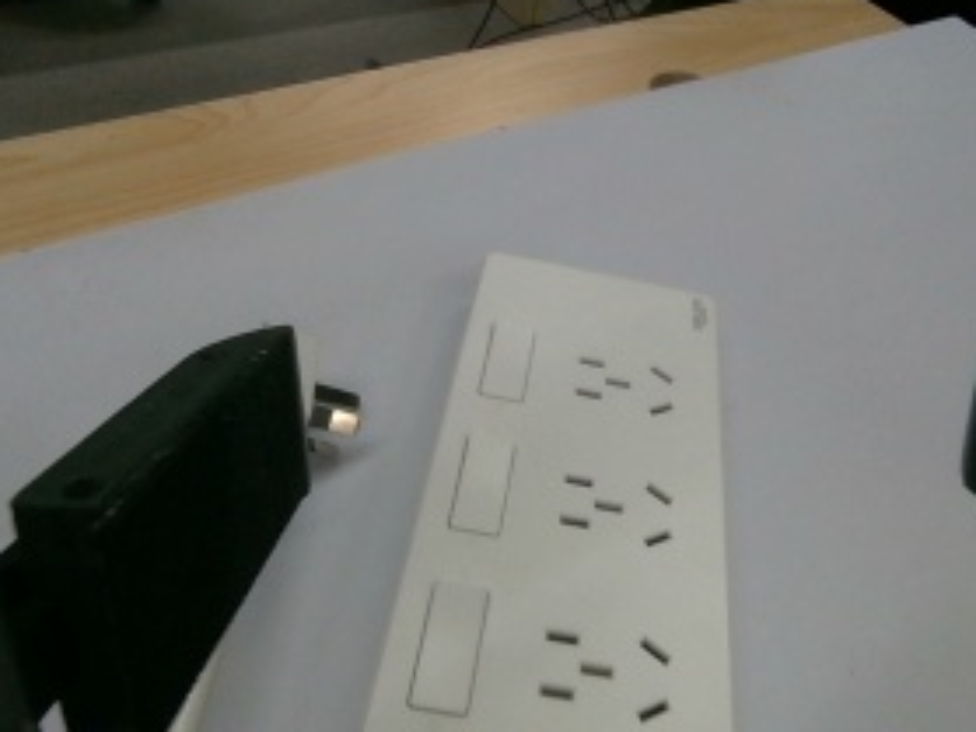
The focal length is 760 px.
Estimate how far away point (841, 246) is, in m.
0.350
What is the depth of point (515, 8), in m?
1.762
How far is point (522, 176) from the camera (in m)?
0.344
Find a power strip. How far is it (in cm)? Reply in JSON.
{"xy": [557, 618], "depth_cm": 18.8}
